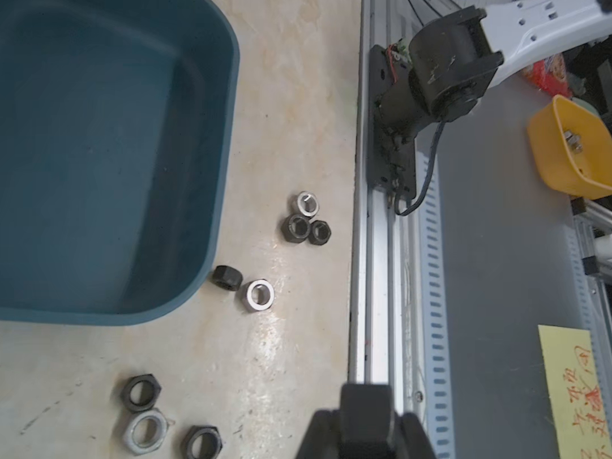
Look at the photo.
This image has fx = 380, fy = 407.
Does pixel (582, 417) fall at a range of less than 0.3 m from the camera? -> no
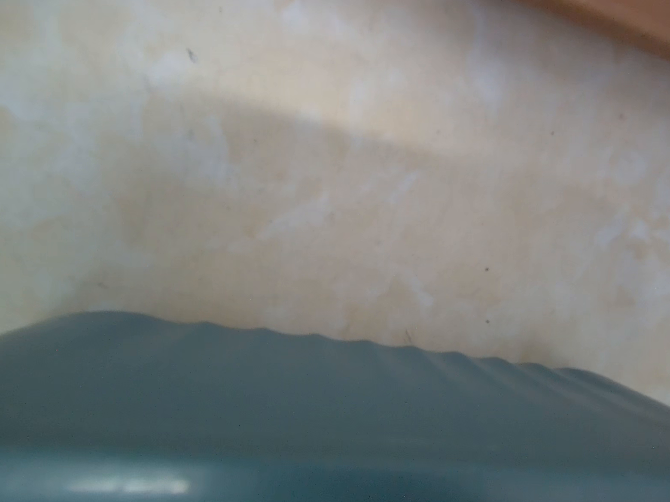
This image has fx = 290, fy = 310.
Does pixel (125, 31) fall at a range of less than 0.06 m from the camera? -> no
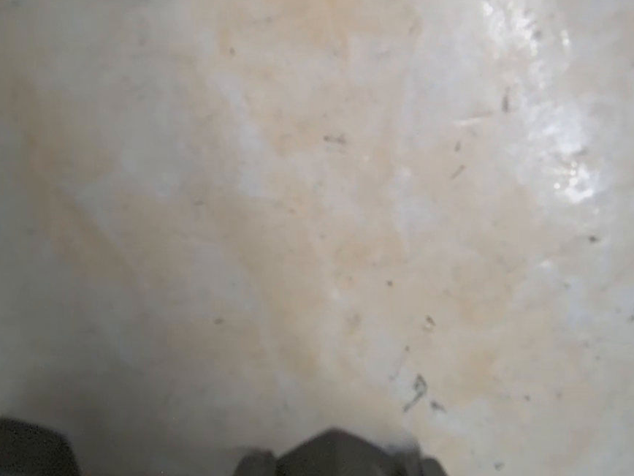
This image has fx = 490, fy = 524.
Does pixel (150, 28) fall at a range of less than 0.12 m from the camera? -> yes
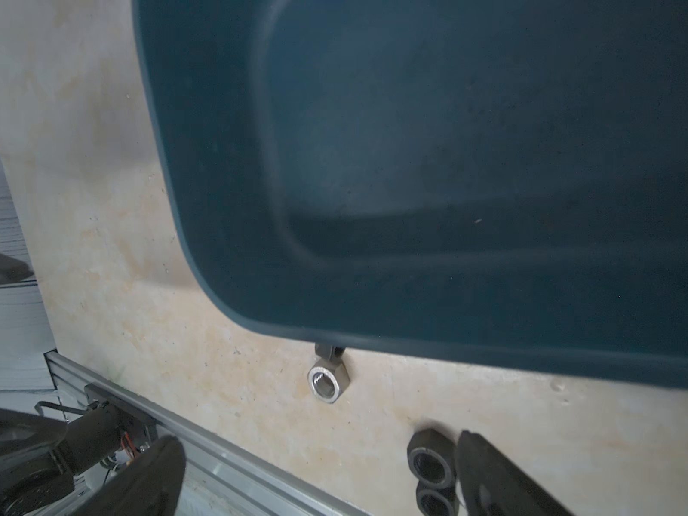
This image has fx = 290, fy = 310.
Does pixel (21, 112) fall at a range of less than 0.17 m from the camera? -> no
